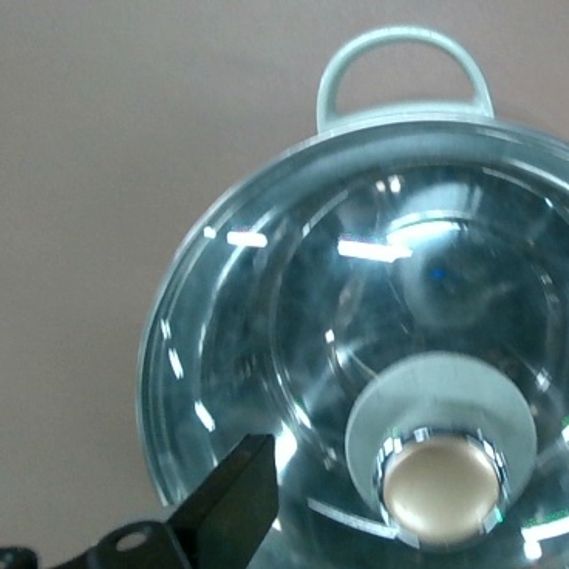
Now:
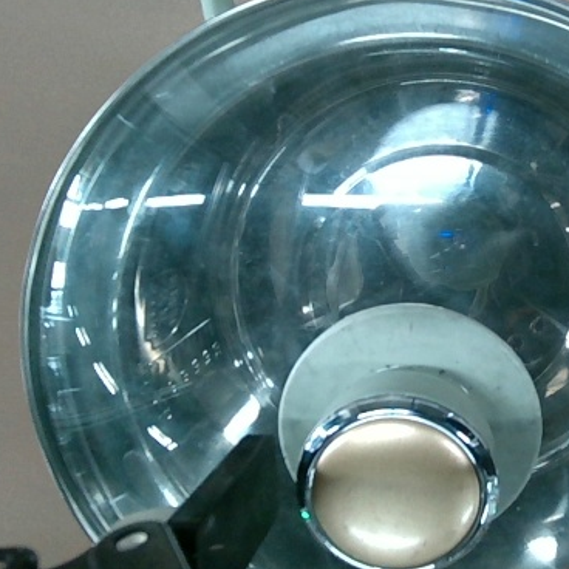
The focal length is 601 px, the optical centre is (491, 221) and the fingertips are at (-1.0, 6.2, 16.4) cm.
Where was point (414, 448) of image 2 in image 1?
[458, 459]
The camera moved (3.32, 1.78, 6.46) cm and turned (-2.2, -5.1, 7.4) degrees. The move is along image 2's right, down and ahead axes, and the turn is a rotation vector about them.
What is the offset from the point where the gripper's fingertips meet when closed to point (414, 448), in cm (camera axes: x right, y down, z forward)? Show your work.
Match in image 1: (458, 459)
Lens distortion: small
Without the rotation = (458, 459) rotated by (2.2, 5.1, -7.4) degrees = (541, 432)
Shift in x = 541 - 414 = 127 px
Pixels from centre = 541 - 491 = 50 px
Depth = (focal length * move right - pixels from centre * move ahead) / shift = (601 * 3.32 - 50 * 6.46) / 127 = (1995.32 - 323) / 127 = 1672.32 / 127 = 13.2 cm
Right of the camera = (x - centre x) * depth / focal length = (414 - 491) * 13.2 / 601 = -1.7 cm
Down from the camera = (y - centre y) * depth / focal length = (448 - 221) * 13.2 / 601 = 5.0 cm
Offset = (right, down, depth) - fingertips = (-1.7, 5.0, 13.2) - (-1.0, 6.2, 16.4) = (-0.7, -1.2, -3.2) cm
Between the fingers? maybe
